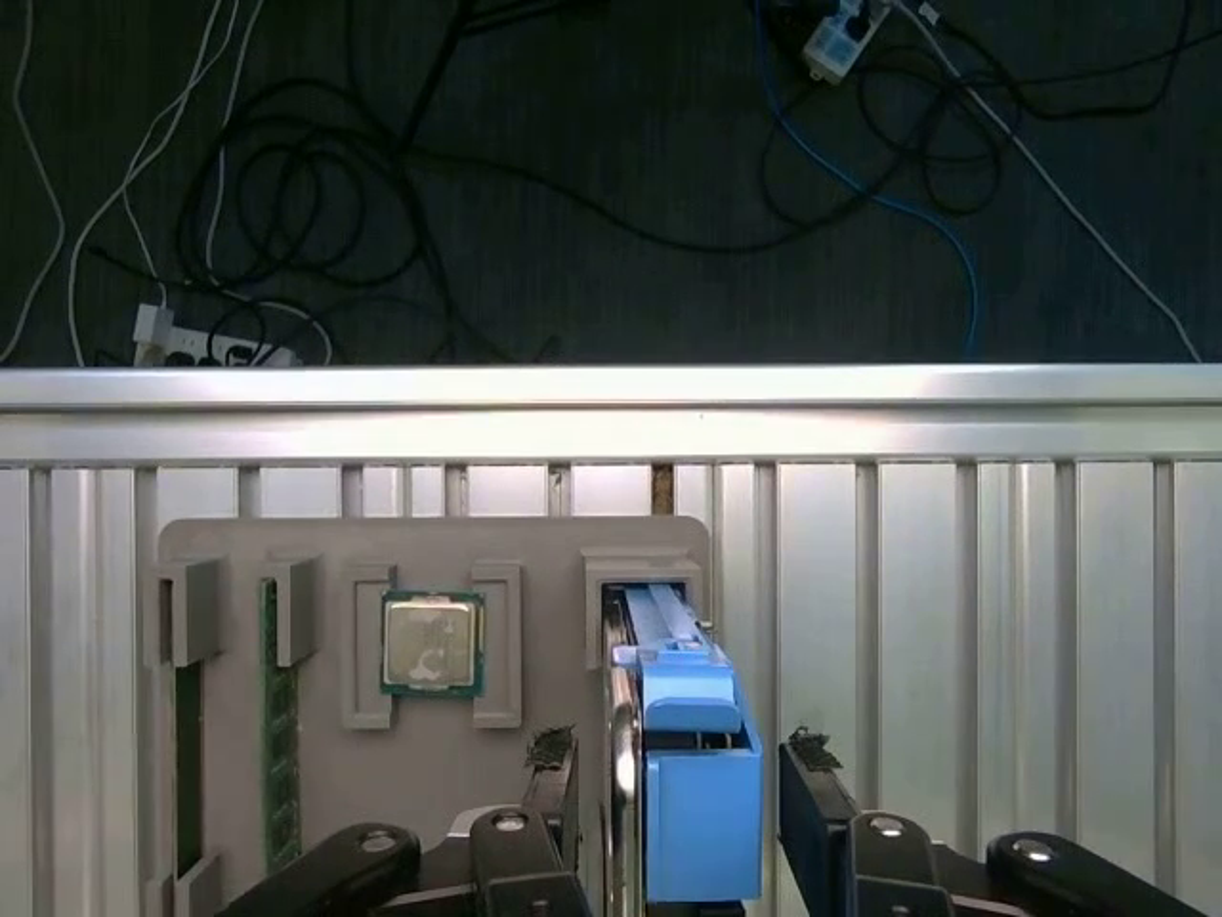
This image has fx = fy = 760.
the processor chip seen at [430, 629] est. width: 0.036 meters
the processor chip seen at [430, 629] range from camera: 0.270 meters
